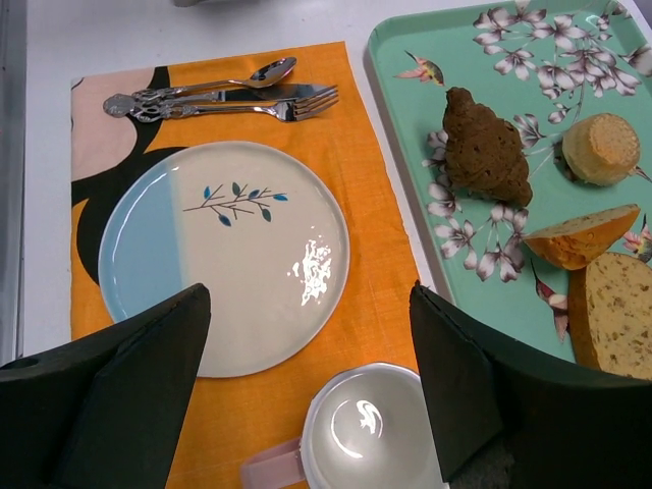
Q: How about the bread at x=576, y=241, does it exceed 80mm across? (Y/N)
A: N
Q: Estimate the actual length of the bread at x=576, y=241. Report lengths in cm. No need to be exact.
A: About 8cm
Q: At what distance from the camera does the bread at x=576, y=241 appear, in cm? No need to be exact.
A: About 31cm
